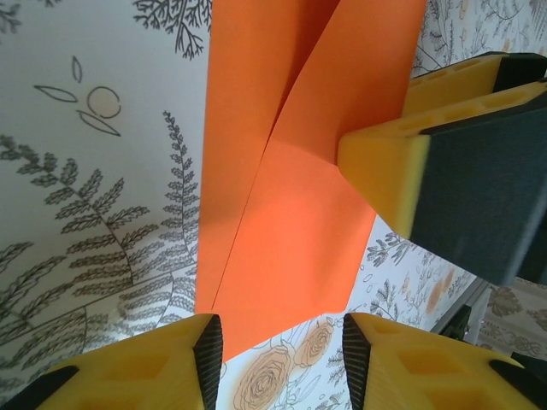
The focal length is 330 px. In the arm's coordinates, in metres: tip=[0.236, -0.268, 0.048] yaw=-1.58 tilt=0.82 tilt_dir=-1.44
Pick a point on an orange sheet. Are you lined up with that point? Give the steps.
Orange sheet: pixel (285, 225)
Going straight down, the gripper lands at: (208, 281)
Gap right in the image ≈ 0.036 m
Gap up in the image ≈ 0.011 m
Image right, in the arm's axes = (cos(yaw), sin(yaw)) = (cos(-1.58), sin(-1.58)) = (-0.009, -1.000)
Image up, in the arm's axes = (-sin(yaw), cos(yaw)) = (1.000, -0.009)
Move = gap right × image right + gap up × image up = 0.036 × (-0.009, -1.000) + 0.011 × (1.000, -0.009) = (0.011, -0.036) m
Target = tip + move = (0.236, -0.268) + (0.011, -0.036) = (0.247, -0.304) m
Distance to move = √(0.011² + (-0.036)²) = 0.038 m
Lined up (within 0.02 m)? 0.038 ≥ 0.02, so no
